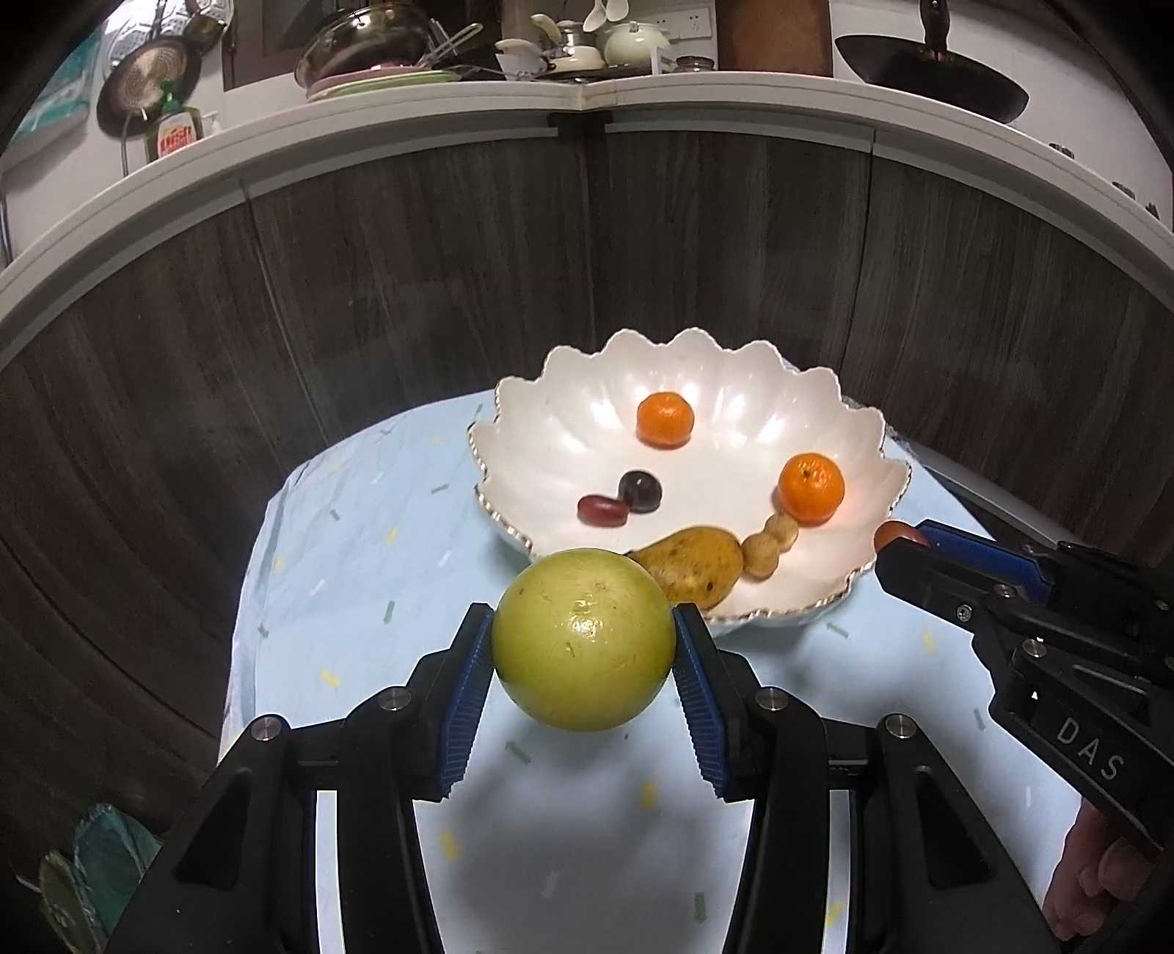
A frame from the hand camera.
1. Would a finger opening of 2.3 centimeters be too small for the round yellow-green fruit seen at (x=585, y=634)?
yes
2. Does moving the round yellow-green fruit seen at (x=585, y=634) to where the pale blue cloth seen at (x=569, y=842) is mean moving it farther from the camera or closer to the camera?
farther
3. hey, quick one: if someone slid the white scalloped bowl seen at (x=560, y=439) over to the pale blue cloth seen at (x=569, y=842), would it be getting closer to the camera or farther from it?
closer
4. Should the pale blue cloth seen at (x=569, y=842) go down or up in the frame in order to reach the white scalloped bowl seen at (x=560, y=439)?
up
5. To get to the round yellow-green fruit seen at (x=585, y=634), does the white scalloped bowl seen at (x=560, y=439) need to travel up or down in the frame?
down
